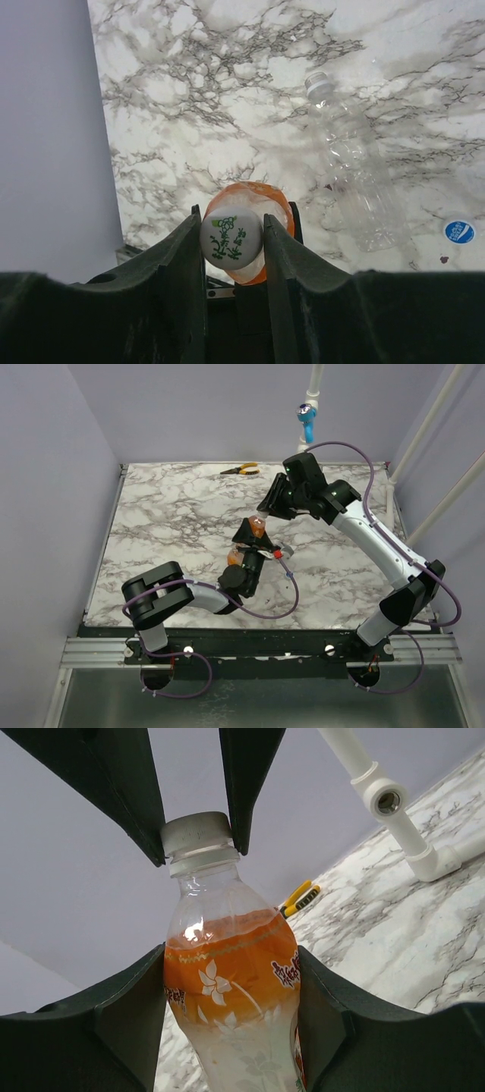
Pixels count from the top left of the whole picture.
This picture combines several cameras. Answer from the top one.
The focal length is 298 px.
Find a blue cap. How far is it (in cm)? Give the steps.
Location: (458, 231)
Edge pixels: (459, 218), (459, 244)
Apparent span = 244 - 218 = 26 px
Actual span: about 2.7 cm
Distance = focal length * actual span / apparent span = 298 * 2.7 / 26 = 30.9 cm
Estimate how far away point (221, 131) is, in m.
0.479
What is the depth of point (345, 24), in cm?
33.9
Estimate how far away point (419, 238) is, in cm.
34.6
